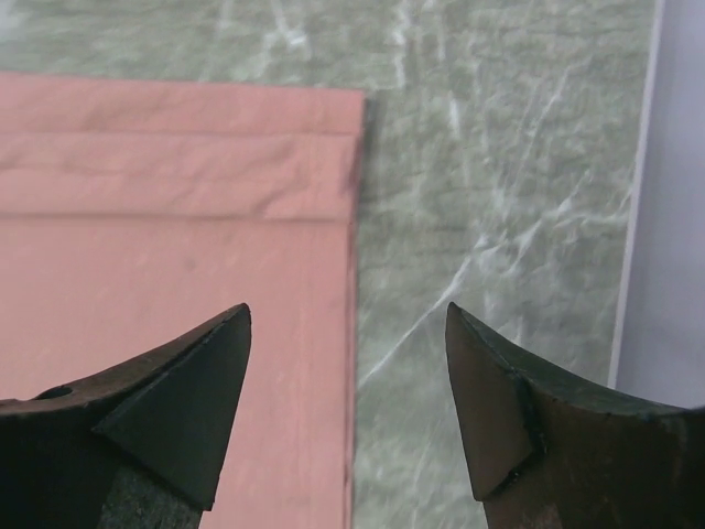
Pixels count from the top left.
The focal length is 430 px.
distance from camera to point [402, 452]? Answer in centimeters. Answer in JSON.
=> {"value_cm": 24.8}
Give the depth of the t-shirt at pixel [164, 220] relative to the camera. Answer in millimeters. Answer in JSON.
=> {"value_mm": 236}
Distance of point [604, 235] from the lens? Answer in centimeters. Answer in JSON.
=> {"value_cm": 25.1}
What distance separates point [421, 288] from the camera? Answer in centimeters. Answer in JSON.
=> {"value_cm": 24.6}
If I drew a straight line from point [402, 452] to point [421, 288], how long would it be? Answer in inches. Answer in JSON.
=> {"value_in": 3.7}
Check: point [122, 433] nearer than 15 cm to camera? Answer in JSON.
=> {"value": true}
